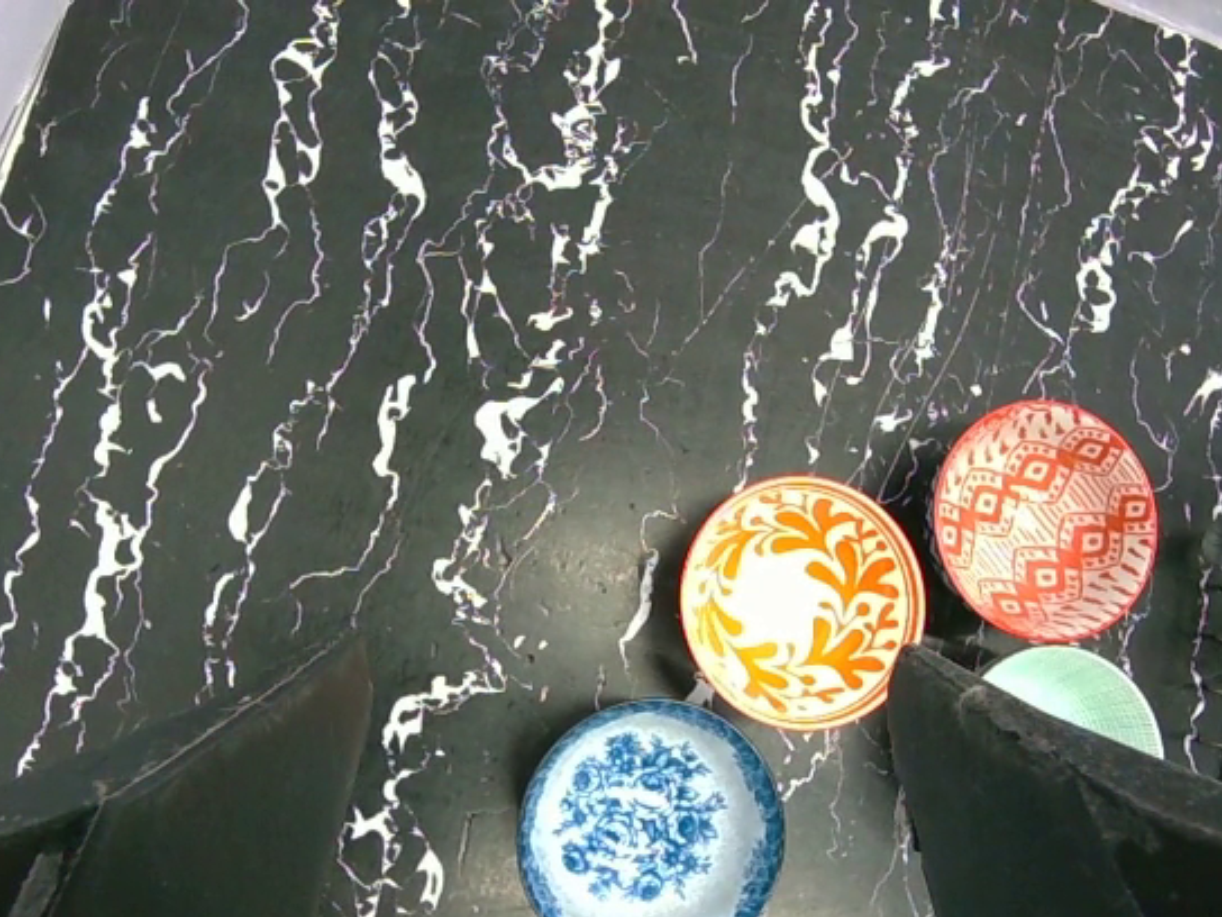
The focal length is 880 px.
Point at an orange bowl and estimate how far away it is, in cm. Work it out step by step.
Location: (803, 596)
Edge pixels: (738, 709), (860, 495)
Size in pixels = sqrt((860 - 738)^2 + (709 - 495)^2) = 246 px
Real size ≈ 11.4 cm
Depth = focal length * real size / size in pixels = 880 * 11.4 / 246 = 40.8 cm
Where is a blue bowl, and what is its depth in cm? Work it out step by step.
Location: (654, 830)
Edge pixels: (520, 837), (782, 837)
Size in pixels = 782 - 520 = 262 px
Real size ≈ 11.5 cm
Depth = focal length * real size / size in pixels = 880 * 11.5 / 262 = 38.6 cm
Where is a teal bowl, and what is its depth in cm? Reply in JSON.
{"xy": [1059, 679], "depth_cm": 42.7}
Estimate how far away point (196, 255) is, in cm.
42.7
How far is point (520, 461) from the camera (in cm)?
44.1
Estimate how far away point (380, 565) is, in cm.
42.6
